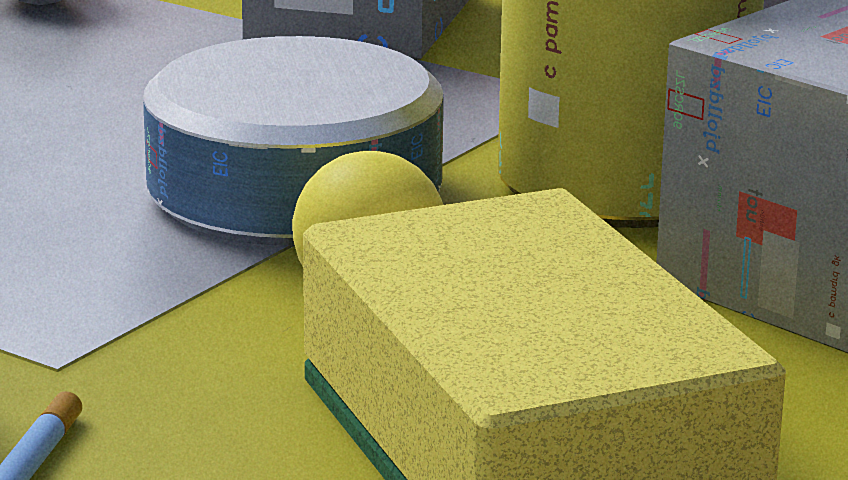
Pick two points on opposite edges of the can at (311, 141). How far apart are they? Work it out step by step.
Actual span ≈ 8.3 cm
Endpoints: (145, 141), (442, 141)
Span in the image = 442 - 145 = 297 px
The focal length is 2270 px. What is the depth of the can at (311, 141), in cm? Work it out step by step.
Depth = focal length · actual span / span in the image = 2270 · 8.3 / 297 = 63.4 cm
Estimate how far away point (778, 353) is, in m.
0.56
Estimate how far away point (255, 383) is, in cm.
54.6
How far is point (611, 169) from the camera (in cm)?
62.7
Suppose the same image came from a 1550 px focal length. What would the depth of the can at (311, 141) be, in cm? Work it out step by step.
Depth = focal length · actual span / span in the image = 1550 · 8.3 / 297 = 43.3 cm
